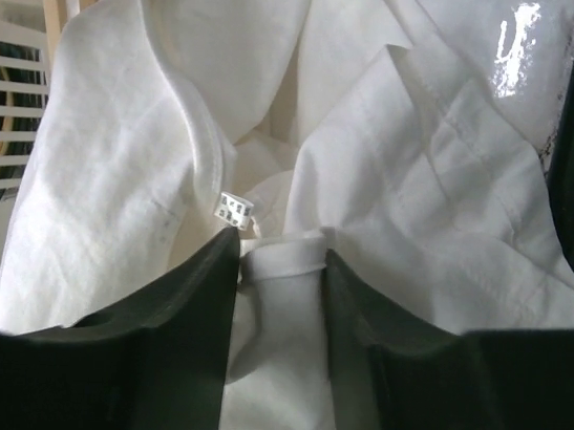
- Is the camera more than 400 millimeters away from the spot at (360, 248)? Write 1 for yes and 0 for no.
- 0
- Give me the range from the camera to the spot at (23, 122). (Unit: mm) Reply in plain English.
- Relative to the camera, the spot at (23, 122) sits at a depth of 373 millimeters.
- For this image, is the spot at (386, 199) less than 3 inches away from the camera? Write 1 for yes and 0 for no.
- 0
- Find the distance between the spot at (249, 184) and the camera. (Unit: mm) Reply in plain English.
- The spot at (249, 184) has a depth from the camera of 181 millimeters.
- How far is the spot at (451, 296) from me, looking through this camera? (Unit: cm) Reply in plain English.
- Looking through the camera, the spot at (451, 296) is about 16.0 centimeters away.
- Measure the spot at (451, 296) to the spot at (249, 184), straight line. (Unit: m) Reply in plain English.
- A string stretched from the spot at (451, 296) to the spot at (249, 184) would measure 0.095 meters.
